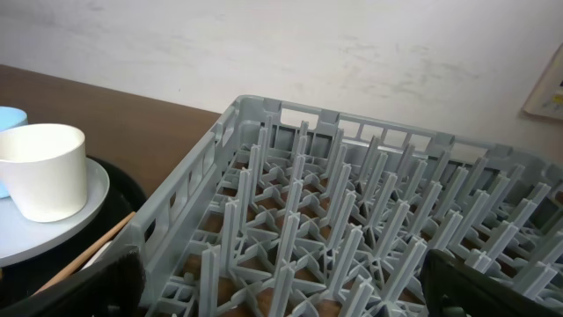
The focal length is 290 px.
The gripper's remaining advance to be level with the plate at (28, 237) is 148mm.
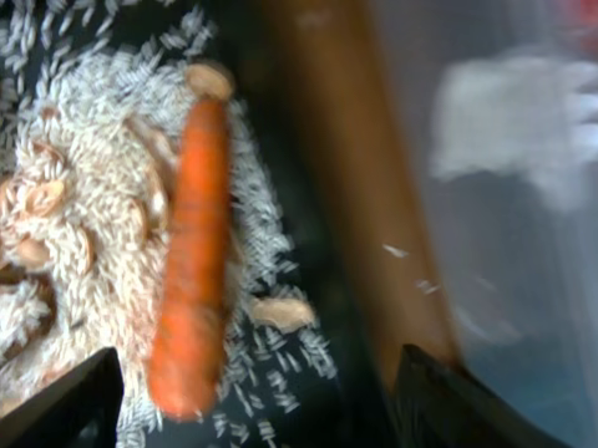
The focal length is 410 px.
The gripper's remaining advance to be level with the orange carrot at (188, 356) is 45mm.
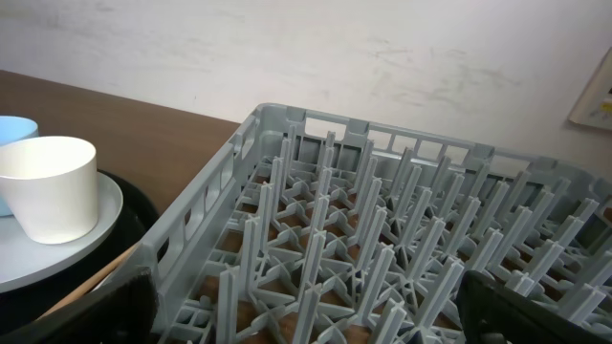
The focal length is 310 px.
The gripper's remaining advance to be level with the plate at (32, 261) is 145mm.
